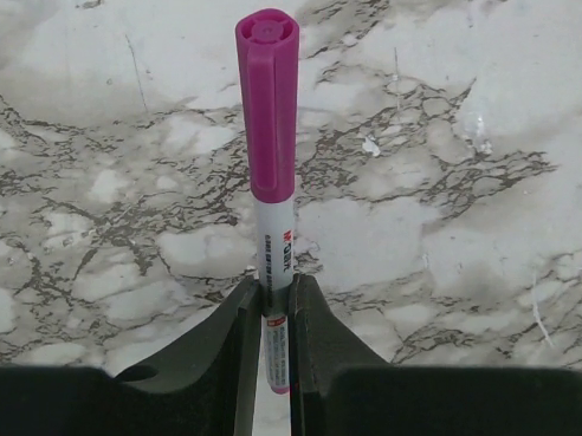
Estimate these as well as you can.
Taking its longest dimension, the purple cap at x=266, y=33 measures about 4 cm.
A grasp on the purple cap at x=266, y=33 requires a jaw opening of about 1 cm.
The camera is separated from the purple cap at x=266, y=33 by 9 cm.
